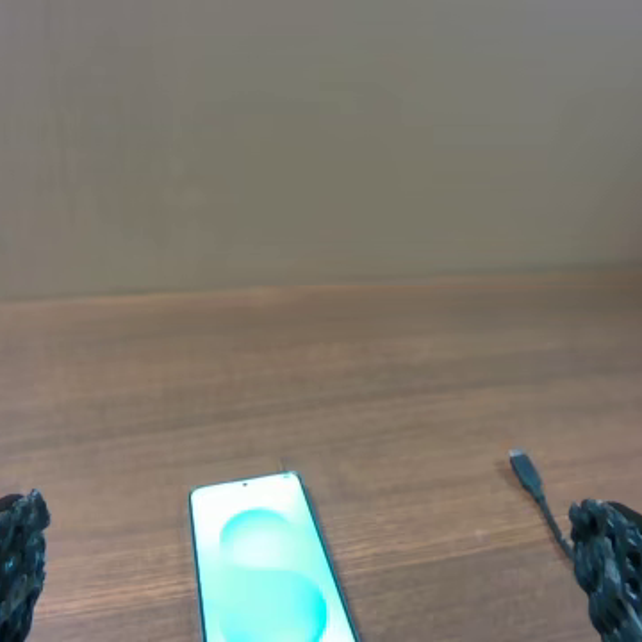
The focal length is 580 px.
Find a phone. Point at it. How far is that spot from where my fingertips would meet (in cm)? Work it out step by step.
Where the fingertips would meet: pixel (314, 527), depth ≈ 9.5 cm
Phone: pixel (266, 573), depth ≈ 29.8 cm
Ahead = object depth - fingertip depth = 29.8 - 9.5 = 20.3 cm
Right of the fingertips ≈ -2.7 cm
Down from the fingertips ≈ 9.6 cm
Straight-line distance = sqrt(ahead^2 + right^2 + down^2) = sqrt(20.3^2 + (-2.7)^2 + 9.6^2) = 22.6 cm
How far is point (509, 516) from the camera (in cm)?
34.7
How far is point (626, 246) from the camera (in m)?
0.733
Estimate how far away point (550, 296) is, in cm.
63.9
